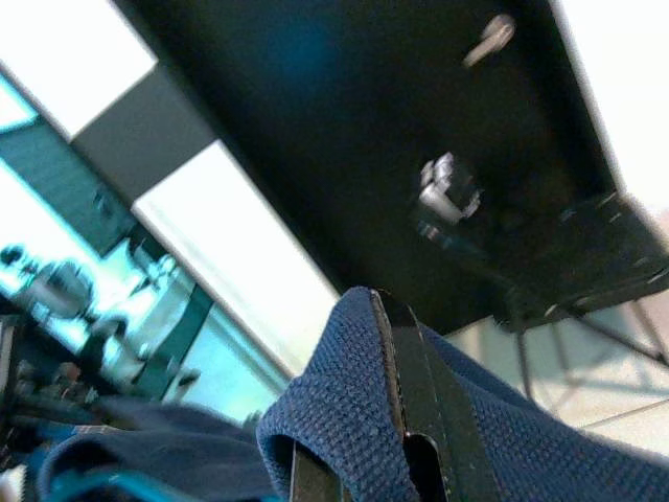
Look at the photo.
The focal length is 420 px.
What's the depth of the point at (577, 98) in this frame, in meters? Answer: 0.966
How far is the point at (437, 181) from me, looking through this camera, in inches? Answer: 37.5
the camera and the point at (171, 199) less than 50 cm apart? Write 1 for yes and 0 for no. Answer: 0
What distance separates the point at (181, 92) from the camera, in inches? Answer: 41.8
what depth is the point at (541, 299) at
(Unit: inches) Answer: 35.7
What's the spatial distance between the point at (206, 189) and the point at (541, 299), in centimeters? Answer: 89.8
